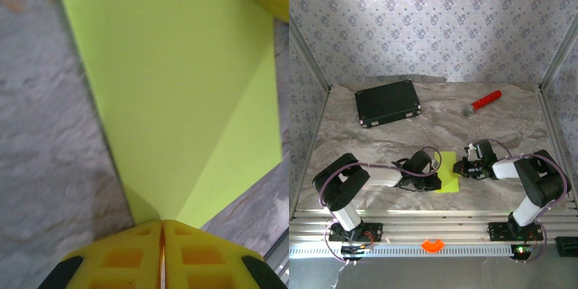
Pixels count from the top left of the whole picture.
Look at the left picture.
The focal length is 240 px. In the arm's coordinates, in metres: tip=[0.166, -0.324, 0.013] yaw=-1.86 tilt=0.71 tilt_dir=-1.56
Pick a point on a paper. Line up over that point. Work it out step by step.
Paper: pixel (185, 108)
Spot straight below the gripper: (159, 232)
Gap right in the picture ≈ 0.011 m
Gap up in the picture ≈ 0.048 m
Picture right, in the arm's axes = (cos(yaw), sin(yaw)) = (cos(-1.86), sin(-1.86)) = (-0.285, -0.958)
Picture up, in the arm's axes = (-sin(yaw), cos(yaw)) = (0.958, -0.285)
Move = gap right × picture right + gap up × picture up = 0.011 × (-0.285, -0.958) + 0.048 × (0.958, -0.285) = (0.043, -0.024) m
Target = tip + move = (0.166, -0.324) + (0.043, -0.024) = (0.209, -0.348) m
Distance to move = √(0.043² + (-0.024)²) = 0.049 m
Already lined up (within 0.02 m)? 0.049 ≥ 0.02, so no
